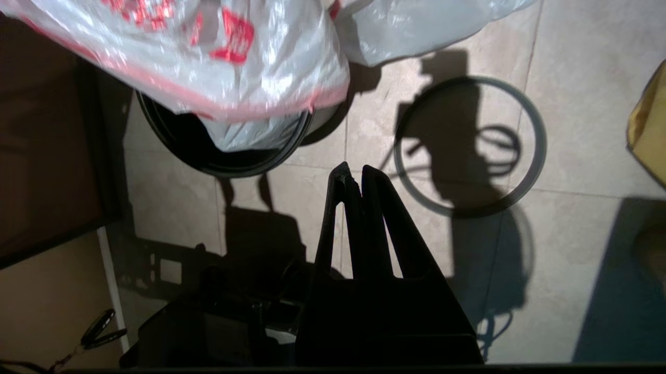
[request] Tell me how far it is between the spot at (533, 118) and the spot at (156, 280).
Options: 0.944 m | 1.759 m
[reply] 0.944 m
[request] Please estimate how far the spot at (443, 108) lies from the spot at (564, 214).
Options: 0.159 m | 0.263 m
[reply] 0.263 m
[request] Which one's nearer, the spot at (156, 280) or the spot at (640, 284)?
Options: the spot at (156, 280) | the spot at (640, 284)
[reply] the spot at (640, 284)
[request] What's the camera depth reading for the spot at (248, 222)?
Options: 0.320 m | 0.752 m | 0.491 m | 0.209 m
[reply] 0.752 m
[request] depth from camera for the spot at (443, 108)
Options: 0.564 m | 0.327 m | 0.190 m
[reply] 0.564 m
